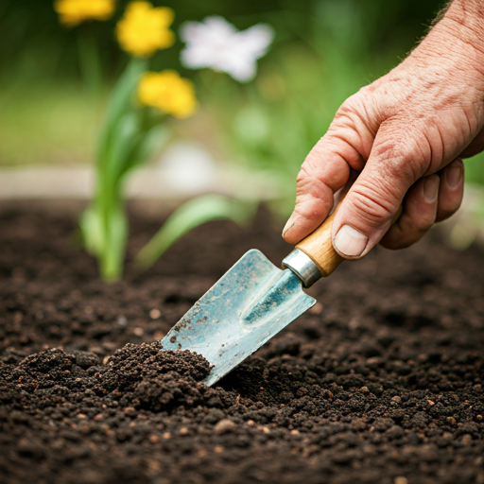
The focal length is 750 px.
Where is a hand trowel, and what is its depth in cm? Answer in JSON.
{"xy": [252, 302], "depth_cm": 47.2}
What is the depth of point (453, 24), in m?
0.461
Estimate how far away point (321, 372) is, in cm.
47.9
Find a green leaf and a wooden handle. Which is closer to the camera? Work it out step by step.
Green leaf: at (193, 220), depth ≈ 61.6 cm
Wooden handle: at (325, 245), depth ≈ 46.4 cm
Comparison: 46.4 < 61.6
Answer: wooden handle
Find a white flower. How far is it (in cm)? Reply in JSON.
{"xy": [225, 46], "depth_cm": 70.1}
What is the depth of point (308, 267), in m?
0.462
